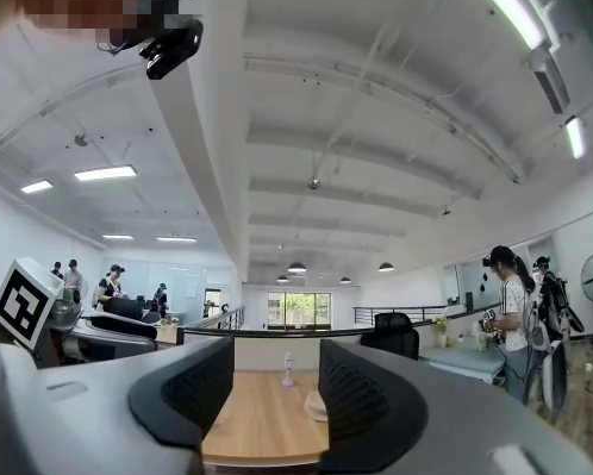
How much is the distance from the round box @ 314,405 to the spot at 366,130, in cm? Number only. 328.6
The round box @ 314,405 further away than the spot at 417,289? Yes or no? no
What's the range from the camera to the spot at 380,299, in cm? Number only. 675.6
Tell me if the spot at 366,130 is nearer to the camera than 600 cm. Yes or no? yes
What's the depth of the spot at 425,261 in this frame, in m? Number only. 5.304
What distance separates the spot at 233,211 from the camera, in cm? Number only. 246.2
